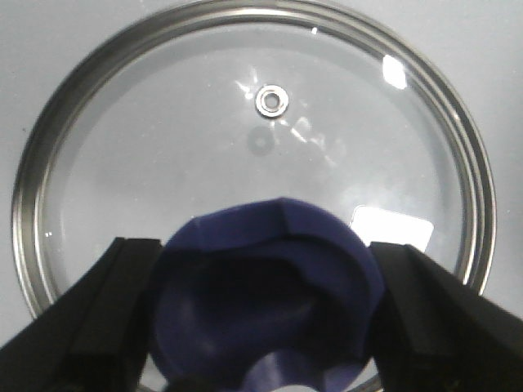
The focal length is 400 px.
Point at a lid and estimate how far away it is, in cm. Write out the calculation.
Position in the image: (270, 134)
Endpoints: (21, 163), (478, 138)
Size in the image = √((478 - 21)² + (163 - 138)²) = 458 px
Actual size ≈ 17.2 cm
Depth = focal length × actual size / size in the image = 400 × 17.2 / 458 = 15.0 cm
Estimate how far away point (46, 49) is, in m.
0.14
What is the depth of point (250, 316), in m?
0.10
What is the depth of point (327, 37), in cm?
14.6
